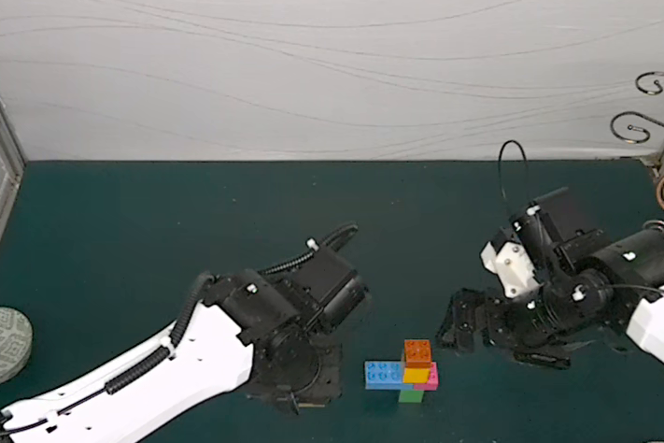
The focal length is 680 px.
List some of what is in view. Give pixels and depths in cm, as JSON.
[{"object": "blue lego brick", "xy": [375, 375], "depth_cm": 90.7}]
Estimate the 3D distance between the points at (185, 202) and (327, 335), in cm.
60.5
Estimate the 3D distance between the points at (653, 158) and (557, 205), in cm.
74.6
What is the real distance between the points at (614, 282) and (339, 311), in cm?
23.9
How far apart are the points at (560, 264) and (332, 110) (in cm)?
66.3
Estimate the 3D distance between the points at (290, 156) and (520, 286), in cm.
63.4
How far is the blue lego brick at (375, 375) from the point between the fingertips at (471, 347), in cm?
16.1
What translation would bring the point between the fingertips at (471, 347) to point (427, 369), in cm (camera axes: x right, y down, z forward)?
-3.9, 4.2, 7.5
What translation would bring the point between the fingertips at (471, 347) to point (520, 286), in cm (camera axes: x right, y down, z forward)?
3.7, -7.7, -7.0
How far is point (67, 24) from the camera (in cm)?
104.3
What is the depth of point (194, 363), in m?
0.513
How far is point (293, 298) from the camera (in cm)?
62.7
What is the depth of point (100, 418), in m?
0.465
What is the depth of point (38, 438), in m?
0.448
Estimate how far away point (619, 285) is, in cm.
54.0
